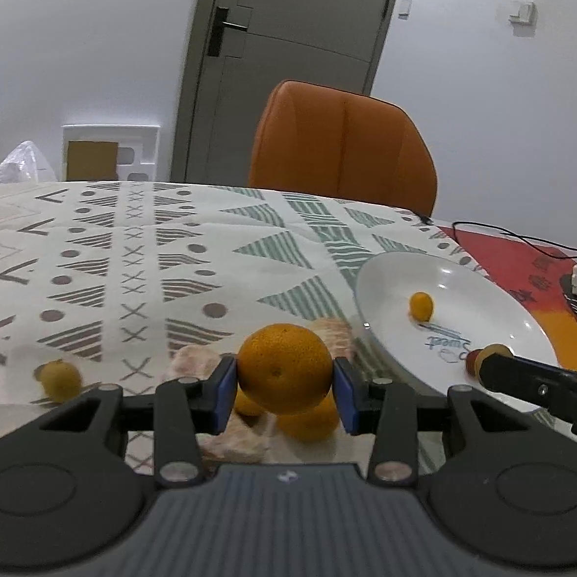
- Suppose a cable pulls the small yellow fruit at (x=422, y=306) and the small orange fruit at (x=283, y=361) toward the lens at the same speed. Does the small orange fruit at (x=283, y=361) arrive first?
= yes
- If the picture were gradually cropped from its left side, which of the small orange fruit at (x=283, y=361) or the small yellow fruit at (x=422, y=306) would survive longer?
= the small yellow fruit
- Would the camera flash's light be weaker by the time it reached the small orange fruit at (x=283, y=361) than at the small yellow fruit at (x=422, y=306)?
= no
